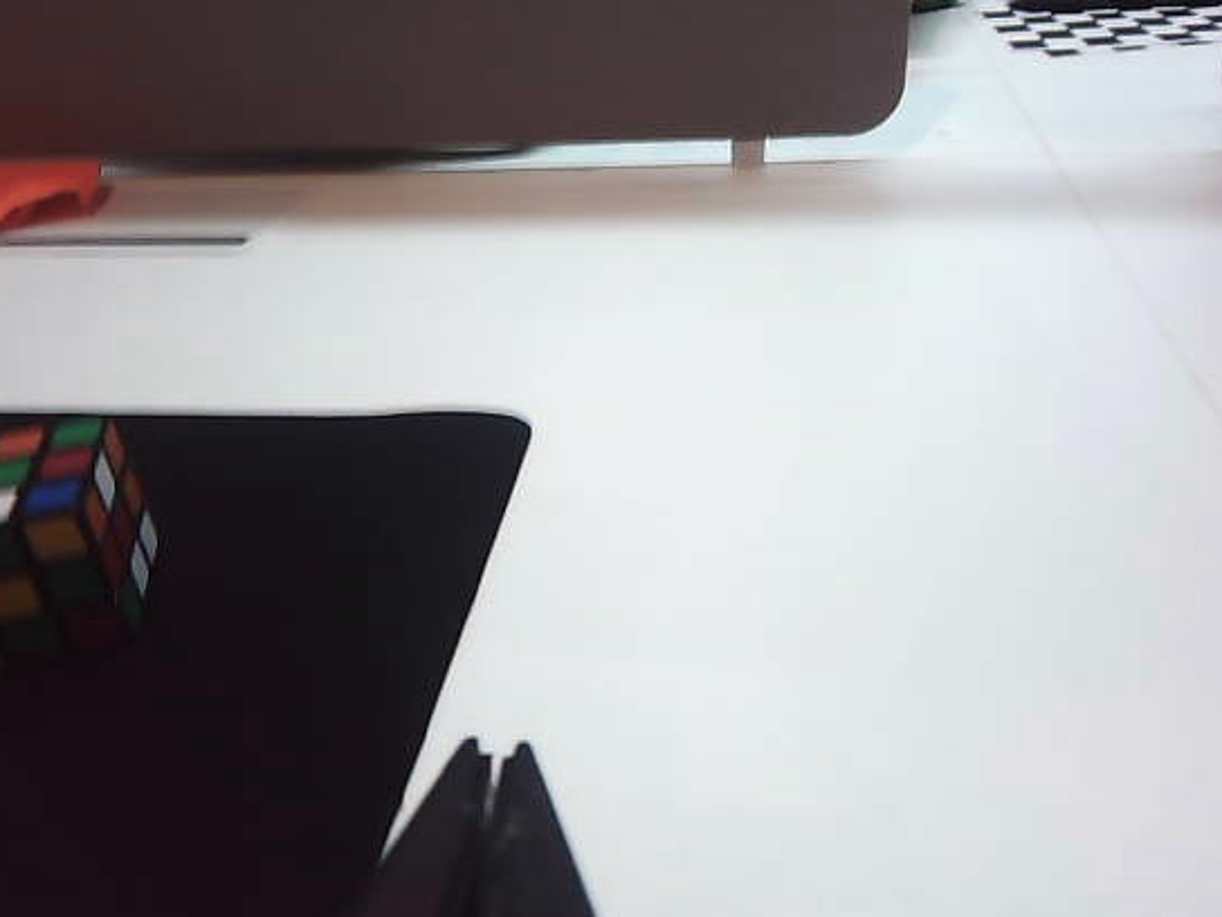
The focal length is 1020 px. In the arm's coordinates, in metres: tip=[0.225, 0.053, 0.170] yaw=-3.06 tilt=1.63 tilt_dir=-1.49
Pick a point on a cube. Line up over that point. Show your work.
Cube: pixel (23, 538)
Where the gripper would land: below the picture
Gap right in the picture ≈ -0.176 m
Gap up in the picture ≈ 0.182 m
Picture right, in the arm's axes = (cos(yaw), sin(yaw)) = (cos(-3.06), sin(-3.06)) = (-0.997, -0.082)
Picture up, in the arm's axes = (-sin(yaw), cos(yaw)) = (0.082, -0.997)
Move = gap right × picture right + gap up × picture up = -0.176 × (-0.997, -0.082) + 0.182 × (0.082, -0.997) = (0.190, -0.167) m
New position = tip + move = (0.225, 0.053) + (0.190, -0.167) = (0.415, -0.114) m
Distance to move = √(0.190² + (-0.167)²) = 0.253 m
Lined up before the move (within 0.02 m)? 0.253 ≥ 0.02, so no
